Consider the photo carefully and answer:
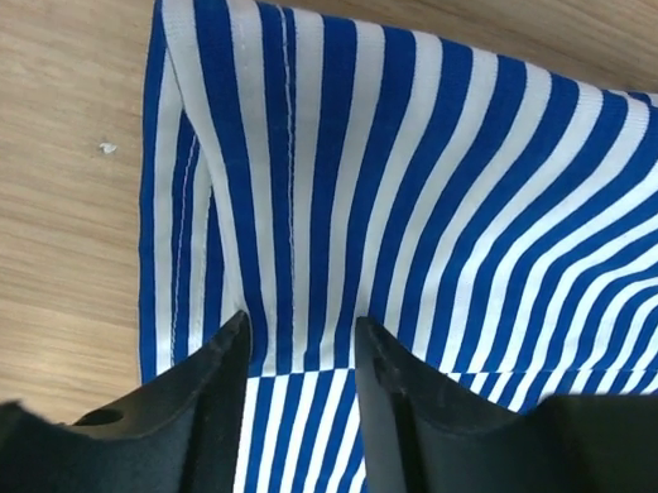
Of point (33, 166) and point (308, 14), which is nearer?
point (308, 14)

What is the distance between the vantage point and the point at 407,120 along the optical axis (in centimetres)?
10.7

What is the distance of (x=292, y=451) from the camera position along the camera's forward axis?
0.549ft

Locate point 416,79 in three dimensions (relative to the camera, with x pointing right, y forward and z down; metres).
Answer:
(0.017, 0.101, -0.034)

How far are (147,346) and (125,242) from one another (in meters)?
0.03

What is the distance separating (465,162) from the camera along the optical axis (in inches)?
4.59

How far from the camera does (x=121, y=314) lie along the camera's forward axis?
147 millimetres

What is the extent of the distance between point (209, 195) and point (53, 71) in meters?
0.04

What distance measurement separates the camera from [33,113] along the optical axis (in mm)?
114

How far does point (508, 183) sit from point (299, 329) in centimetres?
6.7

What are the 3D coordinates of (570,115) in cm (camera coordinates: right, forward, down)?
(5.3, 11.0, -2.8)

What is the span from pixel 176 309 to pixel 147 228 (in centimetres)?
2.4

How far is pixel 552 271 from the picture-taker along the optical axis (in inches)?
5.61

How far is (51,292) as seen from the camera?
0.464ft

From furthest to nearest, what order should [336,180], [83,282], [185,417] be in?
[83,282] > [336,180] > [185,417]

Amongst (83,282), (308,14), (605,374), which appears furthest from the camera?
(605,374)

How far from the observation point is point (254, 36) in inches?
3.65

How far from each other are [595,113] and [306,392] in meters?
0.11

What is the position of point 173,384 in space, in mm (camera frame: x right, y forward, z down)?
(-28, 89, 25)

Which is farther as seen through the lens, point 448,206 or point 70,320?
point 70,320

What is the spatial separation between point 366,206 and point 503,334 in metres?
0.06

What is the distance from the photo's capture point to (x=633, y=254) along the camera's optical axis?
141mm

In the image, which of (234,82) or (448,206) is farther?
(448,206)
